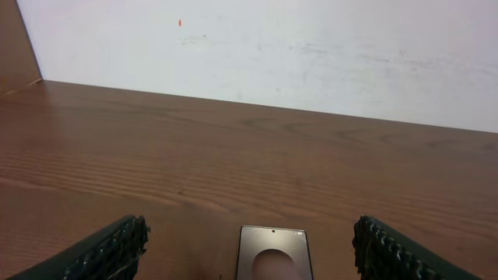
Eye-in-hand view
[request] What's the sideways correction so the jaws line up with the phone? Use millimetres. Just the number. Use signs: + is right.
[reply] 25
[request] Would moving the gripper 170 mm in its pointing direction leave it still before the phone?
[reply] no
